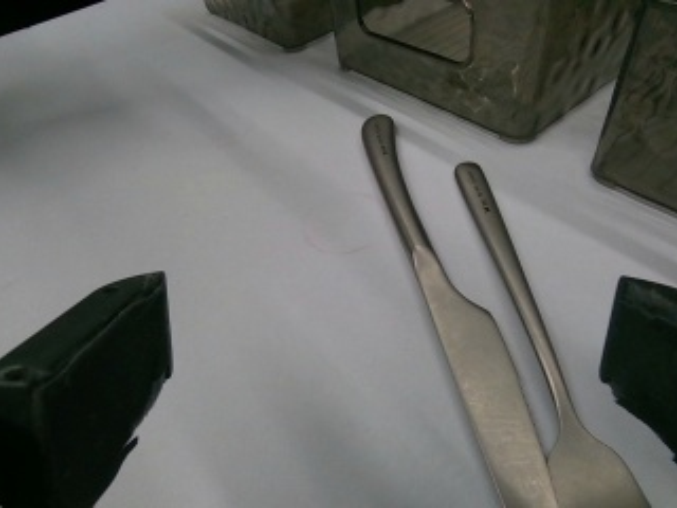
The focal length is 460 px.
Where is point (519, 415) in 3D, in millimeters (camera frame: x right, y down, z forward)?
(55, 49, 140)

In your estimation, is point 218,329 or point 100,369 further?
point 218,329

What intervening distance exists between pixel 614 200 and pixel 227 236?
0.562 feet

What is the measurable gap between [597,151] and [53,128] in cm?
33.6

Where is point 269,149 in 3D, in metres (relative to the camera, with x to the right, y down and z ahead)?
(-0.039, -0.059, 0.260)

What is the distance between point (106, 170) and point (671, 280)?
0.285m

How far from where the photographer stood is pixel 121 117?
12.36 inches

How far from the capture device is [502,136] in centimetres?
23.1

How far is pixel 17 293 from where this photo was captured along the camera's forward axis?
8.39 inches

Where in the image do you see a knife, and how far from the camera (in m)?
(466, 360), 0.155 m

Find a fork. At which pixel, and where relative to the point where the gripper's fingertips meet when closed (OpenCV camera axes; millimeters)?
(527, 307), offset (59, 13, 51)

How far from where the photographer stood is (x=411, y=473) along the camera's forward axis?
0.135 m

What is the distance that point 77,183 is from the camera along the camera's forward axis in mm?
268

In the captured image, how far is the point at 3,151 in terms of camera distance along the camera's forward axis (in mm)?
308

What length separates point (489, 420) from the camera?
5.53 inches

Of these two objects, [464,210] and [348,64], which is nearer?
[464,210]

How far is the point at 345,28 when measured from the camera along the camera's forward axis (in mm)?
281

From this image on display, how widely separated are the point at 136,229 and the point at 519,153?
193mm
